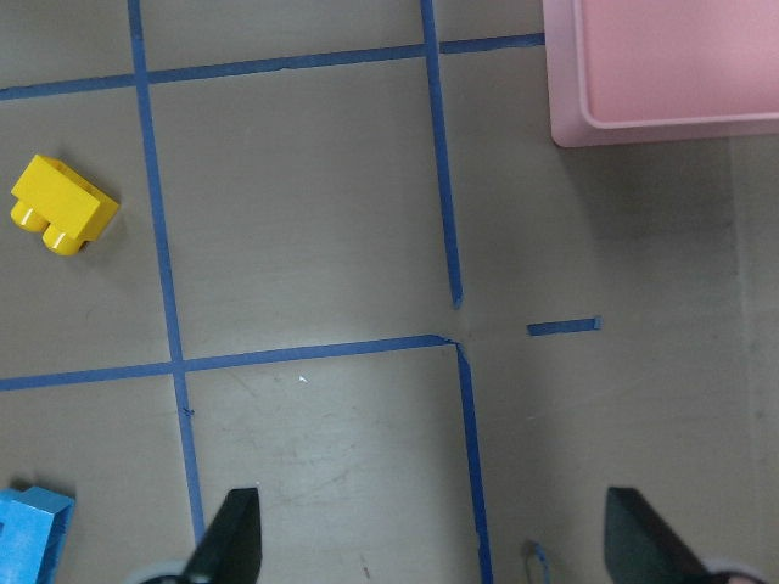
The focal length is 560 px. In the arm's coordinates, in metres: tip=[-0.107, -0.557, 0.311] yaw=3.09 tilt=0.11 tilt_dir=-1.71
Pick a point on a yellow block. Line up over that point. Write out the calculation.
Yellow block: pixel (57, 203)
Where the gripper would land: (407, 362)
Gap right in the picture ≈ -0.270 m
Gap up in the picture ≈ 0.135 m
Picture right, in the arm's axes = (cos(yaw), sin(yaw)) = (cos(3.09), sin(3.09)) = (-0.999, 0.052)
Picture up, in the arm's axes = (-sin(yaw), cos(yaw)) = (-0.052, -0.999)
Move = gap right · picture right + gap up · picture up = -0.270 · (-0.999, 0.052) + 0.135 · (-0.052, -0.999) = (0.263, -0.149) m
New position = tip + move = (-0.107, -0.557) + (0.263, -0.149) = (0.156, -0.706) m
Distance to move = √(0.263² + (-0.149)²) = 0.302 m
Lined up before the move (within 0.02 m)? 0.302 ≥ 0.02, so no
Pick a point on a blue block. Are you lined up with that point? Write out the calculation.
Blue block: pixel (37, 514)
Where the gripper would land: (407, 362)
Gap right in the picture ≈ -0.302 m
Gap up in the picture ≈ -0.112 m
Picture right, in the arm's axes = (cos(yaw), sin(yaw)) = (cos(3.09), sin(3.09)) = (-0.999, 0.052)
Picture up, in the arm's axes = (-sin(yaw), cos(yaw)) = (-0.052, -0.999)
Move = gap right · picture right + gap up · picture up = -0.302 · (-0.999, 0.052) + (-0.112) · (-0.052, -0.999) = (0.308, 0.096) m
New position = tip + move = (-0.107, -0.557) + (0.308, 0.096) = (0.201, -0.461) m
Distance to move = √(0.308² + 0.096²) = 0.323 m
Lined up (within 0.02 m)? 0.323 ≥ 0.02, so no
